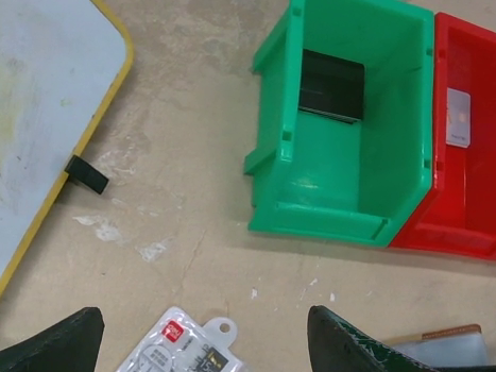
A hand reaching in from which edge of the photo is more likely to knock the green bin at (332, 179), left or right? -> right
The green bin at (332, 179) would linger in the frame longest under a pan in which direction, left or right? -> right
